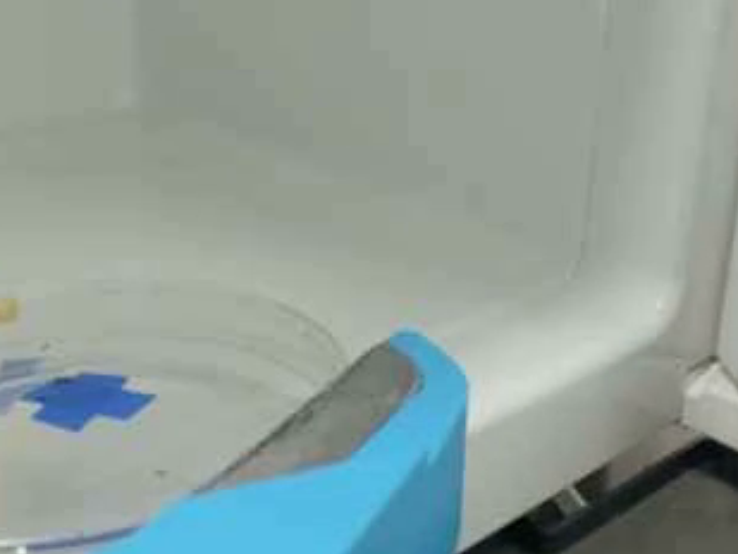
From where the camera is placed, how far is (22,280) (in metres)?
0.301

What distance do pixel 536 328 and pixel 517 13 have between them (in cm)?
8.8

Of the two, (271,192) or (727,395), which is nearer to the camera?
(727,395)

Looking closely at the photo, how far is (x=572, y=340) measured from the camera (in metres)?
0.258

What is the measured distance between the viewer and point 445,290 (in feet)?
0.946

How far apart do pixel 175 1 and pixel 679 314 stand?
0.791ft

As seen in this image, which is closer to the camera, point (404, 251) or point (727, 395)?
point (727, 395)

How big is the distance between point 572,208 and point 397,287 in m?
0.053

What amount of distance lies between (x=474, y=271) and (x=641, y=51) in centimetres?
8.1

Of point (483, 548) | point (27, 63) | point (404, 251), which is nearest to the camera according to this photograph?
point (483, 548)

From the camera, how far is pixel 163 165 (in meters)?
0.394

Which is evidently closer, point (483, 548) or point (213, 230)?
point (483, 548)

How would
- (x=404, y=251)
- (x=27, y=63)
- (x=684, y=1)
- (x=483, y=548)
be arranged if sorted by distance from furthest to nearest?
(x=27, y=63), (x=404, y=251), (x=483, y=548), (x=684, y=1)

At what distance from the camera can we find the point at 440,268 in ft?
0.994

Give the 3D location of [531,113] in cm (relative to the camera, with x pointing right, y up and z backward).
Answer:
(4.5, 4.6, -28.7)

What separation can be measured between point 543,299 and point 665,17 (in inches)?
3.17

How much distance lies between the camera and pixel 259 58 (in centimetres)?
38.3

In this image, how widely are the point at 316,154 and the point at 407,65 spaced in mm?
61

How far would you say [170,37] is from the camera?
1.370 feet

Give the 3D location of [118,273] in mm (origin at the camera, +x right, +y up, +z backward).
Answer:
(-73, 1, -304)

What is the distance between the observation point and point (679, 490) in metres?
0.288

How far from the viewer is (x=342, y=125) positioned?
356 millimetres

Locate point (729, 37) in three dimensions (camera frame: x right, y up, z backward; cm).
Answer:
(8.3, 5.5, -23.7)
